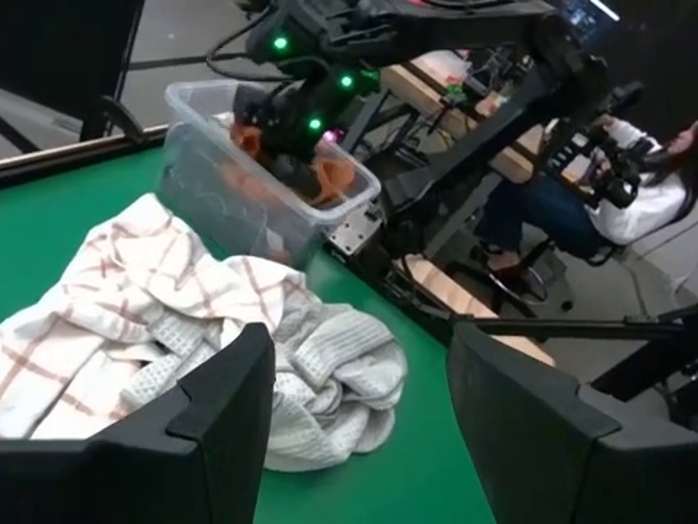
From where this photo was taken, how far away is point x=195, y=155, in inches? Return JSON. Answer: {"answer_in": 21.9}
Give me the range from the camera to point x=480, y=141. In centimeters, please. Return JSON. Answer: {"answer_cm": 62.2}
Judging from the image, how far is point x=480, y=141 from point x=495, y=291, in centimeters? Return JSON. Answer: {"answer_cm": 223.5}
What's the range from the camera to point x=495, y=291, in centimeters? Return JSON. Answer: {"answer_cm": 273.4}
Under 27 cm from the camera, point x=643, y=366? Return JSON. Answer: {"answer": false}
